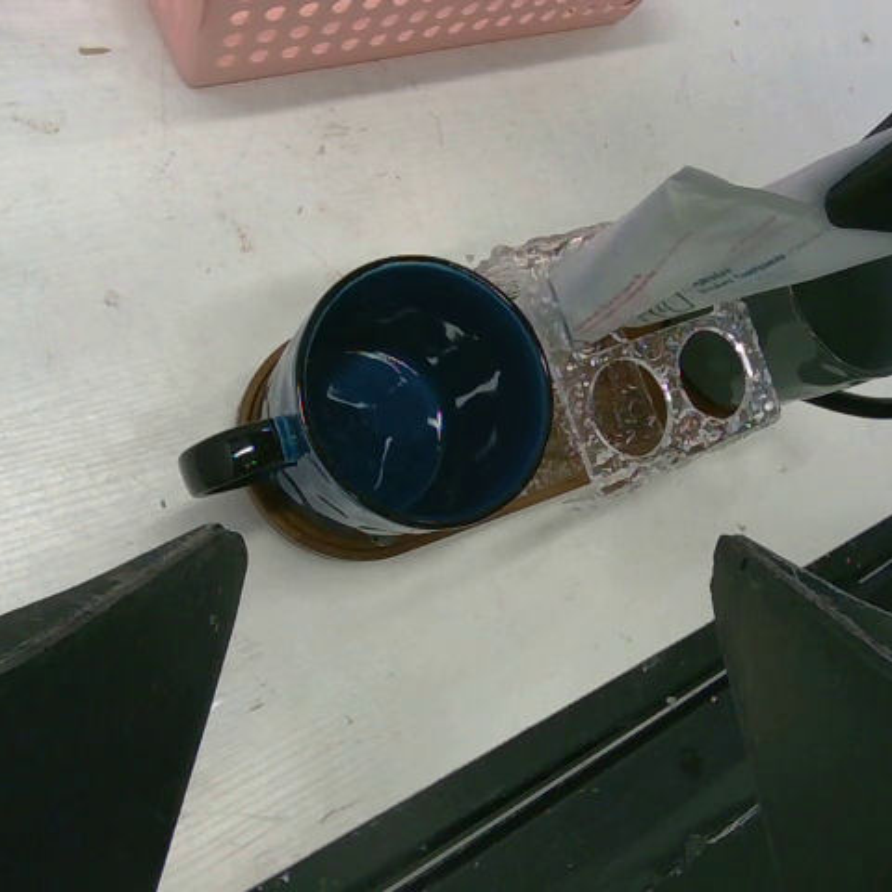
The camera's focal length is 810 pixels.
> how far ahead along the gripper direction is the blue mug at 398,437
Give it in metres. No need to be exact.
The blue mug at 398,437 is 0.14 metres ahead.
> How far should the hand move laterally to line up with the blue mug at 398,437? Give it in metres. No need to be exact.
Estimate: 0.04 metres to the left.
